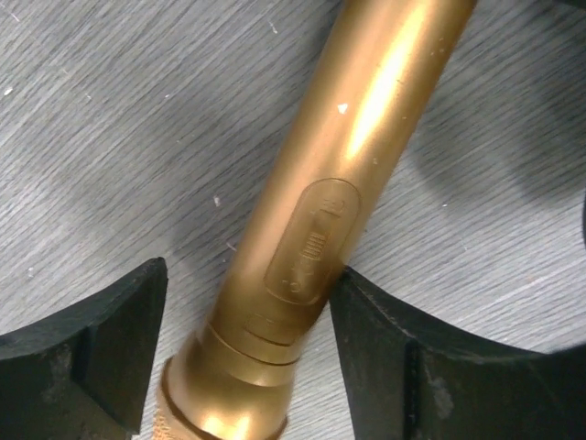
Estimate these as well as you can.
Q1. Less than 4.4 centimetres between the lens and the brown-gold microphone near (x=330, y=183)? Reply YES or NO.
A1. NO

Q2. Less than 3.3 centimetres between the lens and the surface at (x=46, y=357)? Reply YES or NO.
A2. NO

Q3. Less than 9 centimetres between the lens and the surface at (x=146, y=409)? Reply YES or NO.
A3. NO

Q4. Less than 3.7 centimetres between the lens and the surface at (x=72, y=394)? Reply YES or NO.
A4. NO

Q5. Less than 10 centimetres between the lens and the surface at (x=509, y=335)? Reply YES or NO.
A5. NO

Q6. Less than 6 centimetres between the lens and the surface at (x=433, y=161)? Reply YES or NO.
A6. NO

